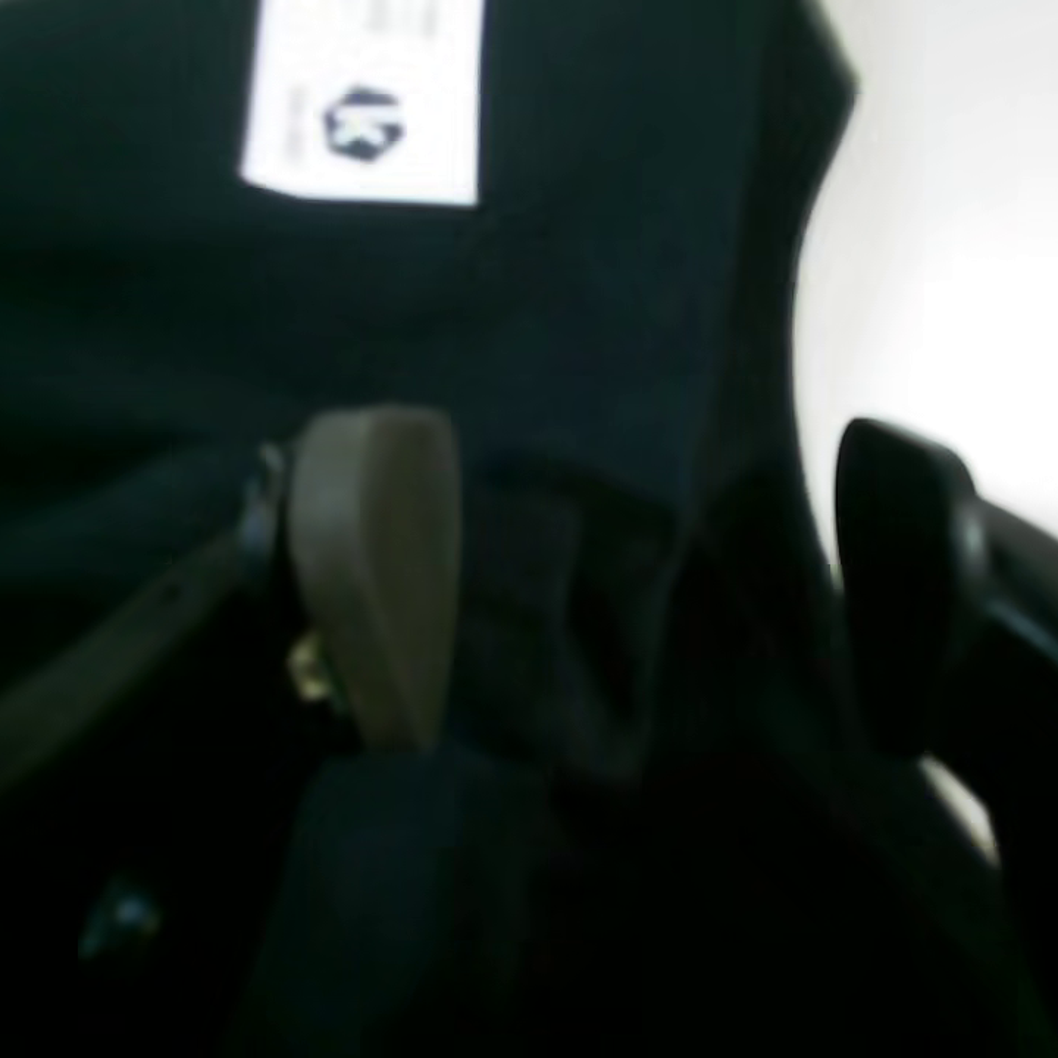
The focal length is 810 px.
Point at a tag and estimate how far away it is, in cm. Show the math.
Position in the image: (365, 78)
Endpoints: (250, 94), (478, 103)
Size in the image = sqrt((478 - 250)^2 + (103 - 94)^2) = 228 px
True size ≈ 3.5 cm
Depth = focal length * true size / size in the image = 810 * 3.5 / 228 = 12.4 cm
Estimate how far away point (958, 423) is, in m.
0.140
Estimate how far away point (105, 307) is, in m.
0.121
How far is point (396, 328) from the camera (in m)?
0.121
